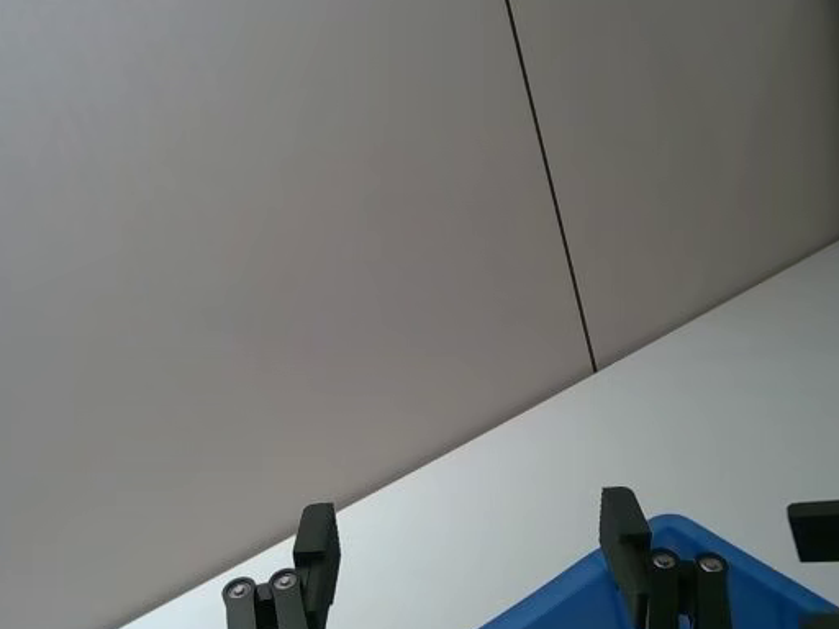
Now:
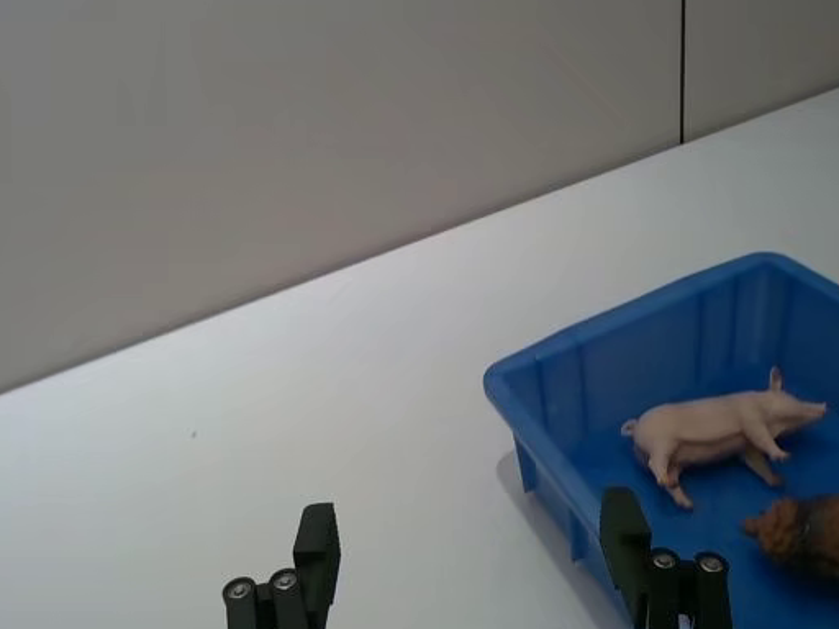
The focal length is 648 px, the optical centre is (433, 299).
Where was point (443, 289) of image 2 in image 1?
[366, 569]
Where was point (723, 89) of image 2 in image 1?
[623, 317]
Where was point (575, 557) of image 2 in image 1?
out of view
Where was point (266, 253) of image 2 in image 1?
[180, 550]
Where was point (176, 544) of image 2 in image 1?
out of view
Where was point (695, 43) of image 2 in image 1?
[586, 282]
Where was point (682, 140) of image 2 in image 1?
[595, 368]
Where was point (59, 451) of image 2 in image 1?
out of view
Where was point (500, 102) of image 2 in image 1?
[408, 363]
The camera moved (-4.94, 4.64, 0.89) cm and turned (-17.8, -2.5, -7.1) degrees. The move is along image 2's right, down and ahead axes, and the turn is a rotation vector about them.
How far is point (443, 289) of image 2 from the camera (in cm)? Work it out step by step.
Match in image 1: (366, 569)
Lens distortion: small
With the camera's turn undone = (366, 569) rotated by (17.8, 2.5, 7.1) degrees = (380, 346)
Parallax in x = 380 - 443 = -63 px
Pixels from centre = 380 - 433 = -53 px
Depth = (focal length × move right - pixels from centre × move ahead) / parallax = (648 × (-4.94) - (-53) × 0.89) / (-63) = (-3201.12 - (-47.17)) / (-63) = -3153.95 / (-63) = 50.1 cm
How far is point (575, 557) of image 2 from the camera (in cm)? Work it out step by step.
Match in image 1: out of view, so can't triangulate
Estimated depth ≈ 29.5 cm
